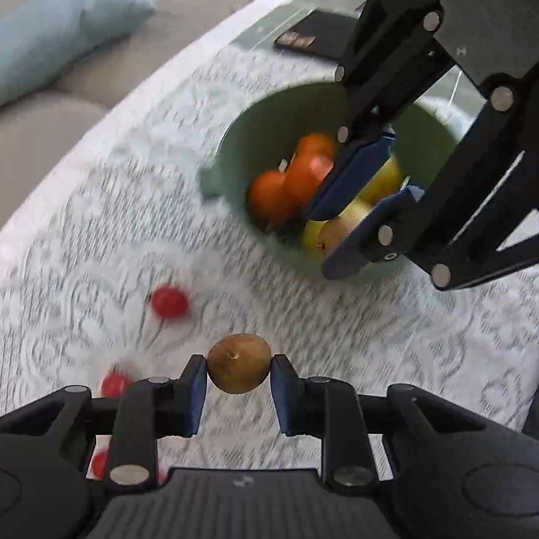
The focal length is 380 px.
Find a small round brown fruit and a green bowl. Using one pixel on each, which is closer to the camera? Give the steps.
Small round brown fruit: pixel (239, 365), depth ≈ 15.0 cm
Green bowl: pixel (241, 147), depth ≈ 30.5 cm
Comparison: 15.0 < 30.5
Answer: small round brown fruit
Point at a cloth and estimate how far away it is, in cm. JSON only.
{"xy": [172, 384], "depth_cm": 12.0}
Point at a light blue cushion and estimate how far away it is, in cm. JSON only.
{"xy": [47, 30], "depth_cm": 49.7}
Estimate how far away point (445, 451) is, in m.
0.061
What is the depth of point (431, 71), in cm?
10.7
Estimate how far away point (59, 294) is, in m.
0.352
